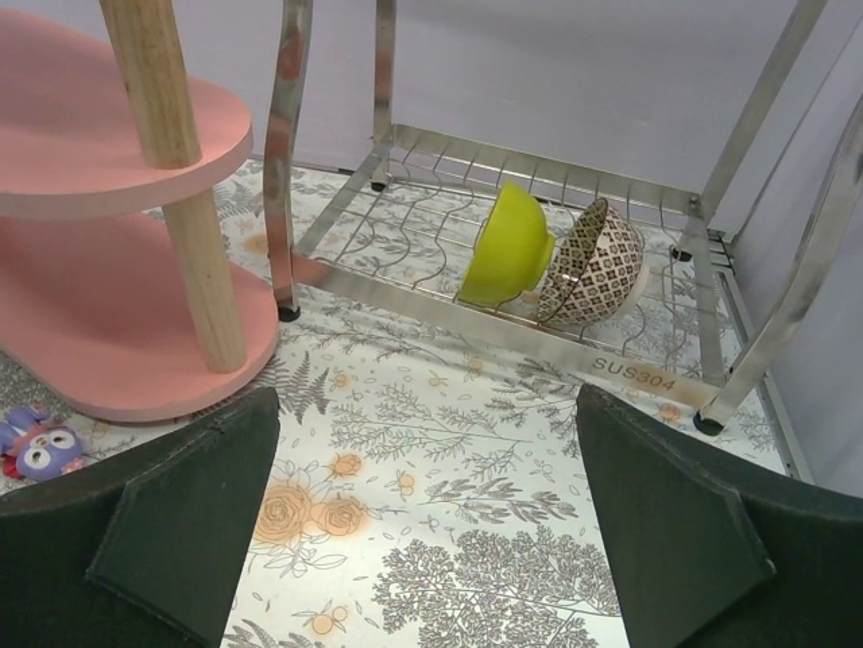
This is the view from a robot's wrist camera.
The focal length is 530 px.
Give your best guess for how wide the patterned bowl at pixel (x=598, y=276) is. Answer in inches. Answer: 3.0 in
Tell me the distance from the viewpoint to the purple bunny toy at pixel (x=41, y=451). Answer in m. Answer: 0.335 m
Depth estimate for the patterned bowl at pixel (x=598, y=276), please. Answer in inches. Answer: 15.9 in
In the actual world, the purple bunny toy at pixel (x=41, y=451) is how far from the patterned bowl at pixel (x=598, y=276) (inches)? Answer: 15.8 in
